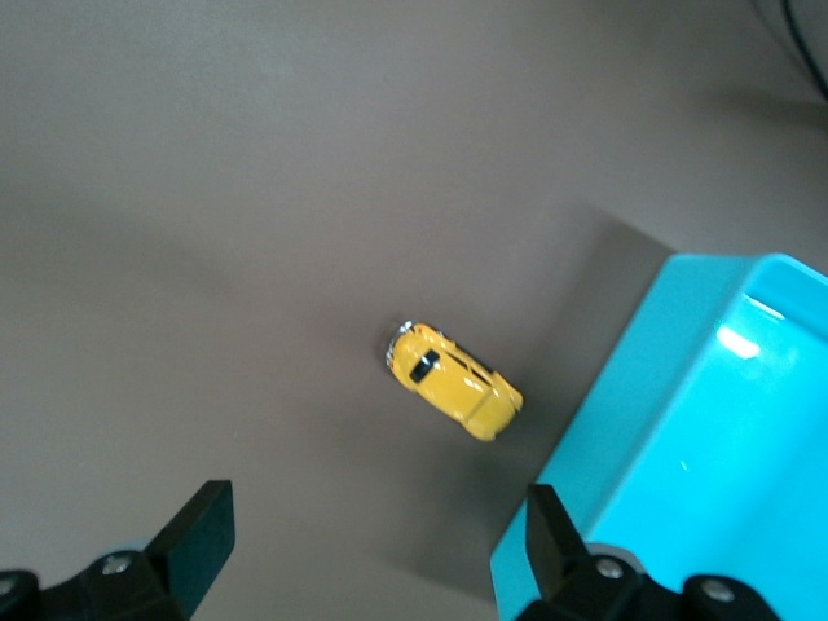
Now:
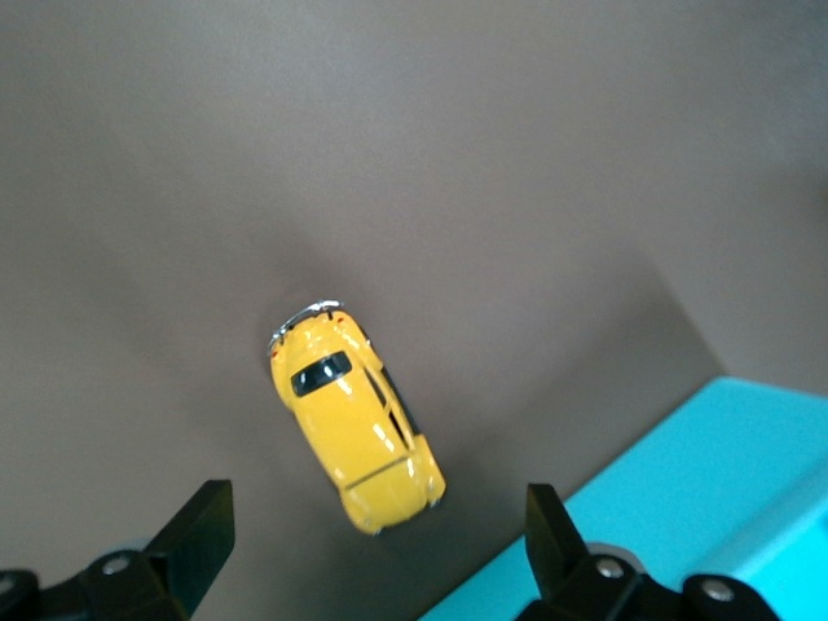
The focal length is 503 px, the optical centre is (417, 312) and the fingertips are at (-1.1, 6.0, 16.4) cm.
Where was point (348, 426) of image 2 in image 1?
[451, 386]
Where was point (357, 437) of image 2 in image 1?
[459, 390]
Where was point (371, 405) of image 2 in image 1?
[458, 370]
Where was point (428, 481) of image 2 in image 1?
[510, 397]
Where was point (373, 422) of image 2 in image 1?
[463, 378]
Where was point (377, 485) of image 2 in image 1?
[483, 412]
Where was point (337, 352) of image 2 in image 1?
[427, 350]
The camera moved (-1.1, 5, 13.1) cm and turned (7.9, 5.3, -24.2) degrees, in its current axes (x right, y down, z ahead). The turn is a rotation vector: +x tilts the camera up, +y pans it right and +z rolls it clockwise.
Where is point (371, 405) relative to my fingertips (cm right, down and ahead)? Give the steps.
In image 1: (458, 370)
Lens distortion: small
Corrected for the turn = (458, 370) rotated by (-7.9, -5.3, 24.2) degrees = (370, 442)
Shift in y = 442 - 405 = 37 px
Pixels from centre = 442 - 312 = 130 px
Depth = (focal length * move down - pixels from centre * move ahead) / shift = (503 * 5 - 130 * 13.1) / 37 = (2515 - 1703) / 37 = 812 / 37 = 21.9 cm
Right of the camera = (x - centre x) * depth / focal length = (371 - 417) * 21.9 / 503 = -2.0 cm
Down from the camera = (y - centre y) * depth / focal length = (405 - 312) * 21.9 / 503 = 4.0 cm
Offset = (right, down, depth) - fingertips = (-2.0, 4.0, 21.9) - (-1.1, 6.0, 16.4) = (-0.9, -2.0, 5.5) cm
If I closed now, would that point be between the fingertips? no
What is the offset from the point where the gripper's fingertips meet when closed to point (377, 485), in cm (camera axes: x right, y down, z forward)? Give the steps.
In image 1: (483, 412)
Lens distortion: small
Corrected for the turn = (483, 412) rotated by (-7.9, -5.3, 24.2) degrees = (376, 493)
Shift in y = 493 - 485 = 8 px, too small to triangulate
Depth ≈ 22.0 cm
Right of the camera = (x - centre x) * depth / focal length = (377 - 417) * 22.0 / 503 = -1.7 cm
Down from the camera = (y - centre y) * depth / focal length = (485 - 312) * 22.0 / 503 = 7.6 cm
Offset = (right, down, depth) - fingertips = (-1.7, 7.6, 22.0) - (-1.1, 6.0, 16.4) = (-0.6, 1.6, 5.6) cm
If I closed now, would that point be between the fingertips? no
